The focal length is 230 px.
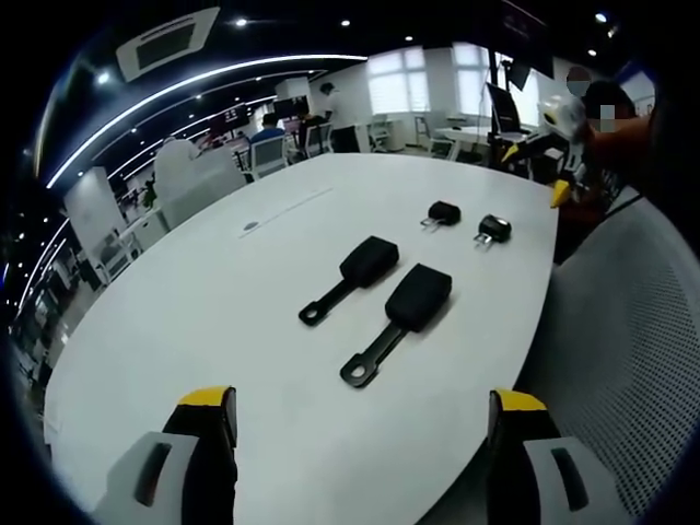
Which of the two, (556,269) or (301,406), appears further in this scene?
(556,269)

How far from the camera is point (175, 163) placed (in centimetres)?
79.4

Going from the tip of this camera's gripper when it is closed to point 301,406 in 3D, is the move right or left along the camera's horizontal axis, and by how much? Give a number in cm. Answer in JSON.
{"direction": "left", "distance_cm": 5.6}

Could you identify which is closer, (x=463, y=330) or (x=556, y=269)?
(x=463, y=330)

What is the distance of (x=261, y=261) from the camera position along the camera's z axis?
0.366 m

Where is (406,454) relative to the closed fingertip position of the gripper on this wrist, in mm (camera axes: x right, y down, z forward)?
(35, 82, 26)

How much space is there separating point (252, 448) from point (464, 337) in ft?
0.772

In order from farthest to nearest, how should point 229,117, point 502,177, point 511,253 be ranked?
point 229,117
point 502,177
point 511,253

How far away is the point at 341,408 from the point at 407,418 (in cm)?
5.8

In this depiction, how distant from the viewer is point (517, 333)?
20.2 cm

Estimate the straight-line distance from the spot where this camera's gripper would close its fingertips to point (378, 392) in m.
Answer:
0.085

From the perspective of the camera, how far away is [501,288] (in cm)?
25.1

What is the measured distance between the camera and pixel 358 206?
46.7 centimetres

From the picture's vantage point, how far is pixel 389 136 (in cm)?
379.4

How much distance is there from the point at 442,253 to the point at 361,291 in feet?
0.436

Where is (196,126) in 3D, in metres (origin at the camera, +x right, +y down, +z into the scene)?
(-3.273, -3.063, 3.023)

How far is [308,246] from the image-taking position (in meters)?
0.377

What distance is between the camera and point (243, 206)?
61.3 centimetres

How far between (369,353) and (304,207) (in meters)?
0.400

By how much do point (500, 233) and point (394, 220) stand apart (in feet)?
0.617

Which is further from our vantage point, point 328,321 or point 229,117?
point 229,117

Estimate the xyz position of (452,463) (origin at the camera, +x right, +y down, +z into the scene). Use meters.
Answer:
(0.074, 0.146, 0.127)

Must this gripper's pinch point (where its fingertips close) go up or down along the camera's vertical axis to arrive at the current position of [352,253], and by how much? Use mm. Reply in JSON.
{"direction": "up", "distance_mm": 91}

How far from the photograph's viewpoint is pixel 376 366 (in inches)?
8.05

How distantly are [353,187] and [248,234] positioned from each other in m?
0.284

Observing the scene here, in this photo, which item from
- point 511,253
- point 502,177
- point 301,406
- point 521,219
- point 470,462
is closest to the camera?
point 470,462

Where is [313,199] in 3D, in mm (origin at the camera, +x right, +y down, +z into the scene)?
(-111, -192, 537)
